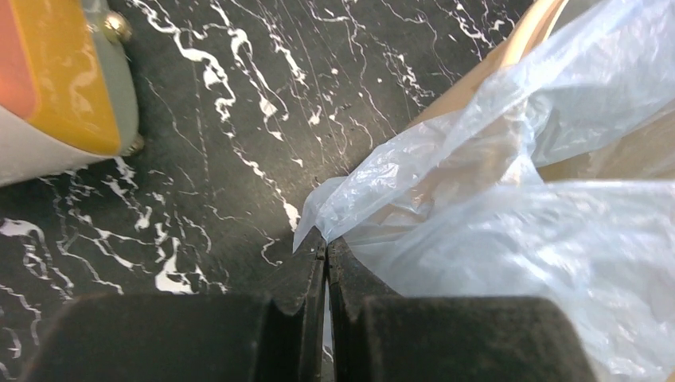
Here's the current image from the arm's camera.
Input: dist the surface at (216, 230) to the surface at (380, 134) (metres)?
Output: 0.190 meters
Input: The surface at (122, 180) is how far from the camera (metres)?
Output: 0.314 meters
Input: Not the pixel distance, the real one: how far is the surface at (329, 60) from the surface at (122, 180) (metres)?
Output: 0.233 meters
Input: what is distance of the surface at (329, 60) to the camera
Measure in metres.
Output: 0.358 meters
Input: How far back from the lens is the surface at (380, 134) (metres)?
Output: 0.361 meters
